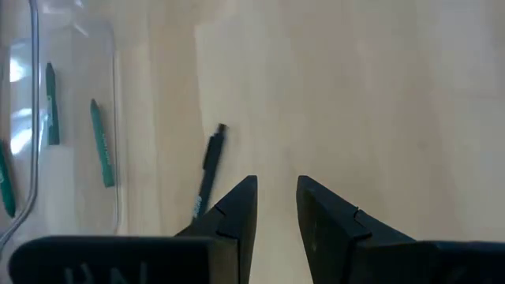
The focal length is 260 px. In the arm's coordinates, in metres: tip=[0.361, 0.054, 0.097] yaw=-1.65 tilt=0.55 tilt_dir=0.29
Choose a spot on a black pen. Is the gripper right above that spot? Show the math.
Black pen: at (216, 140)
Going straight down, the gripper lands at: (295, 187)
Gap right in the image ≈ -0.067 m
Gap up in the image ≈ 0.041 m
Image right, in the arm's axes = (cos(yaw), sin(yaw)) = (cos(-1.65), sin(-1.65)) = (-0.079, -0.997)
Image up, in the arm's axes = (-sin(yaw), cos(yaw)) = (0.997, -0.079)
Move = gap right × image right + gap up × image up = -0.067 × (-0.079, -0.997) + 0.041 × (0.997, -0.079) = (0.046, 0.064) m
Goal = tip + move = (0.361, 0.054) + (0.046, 0.064) = (0.407, 0.118) m
Distance to move = √(0.046² + 0.064²) = 0.079 m
Lined up (within 0.02 m)? 0.079 ≥ 0.02, so no
